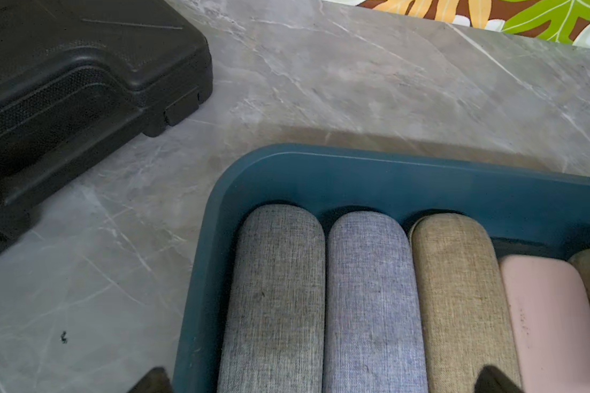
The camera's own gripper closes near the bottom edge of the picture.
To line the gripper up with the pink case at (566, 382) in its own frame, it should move 0.158 meters to the right and 0.124 meters down.
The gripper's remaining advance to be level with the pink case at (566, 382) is 0.092 meters.
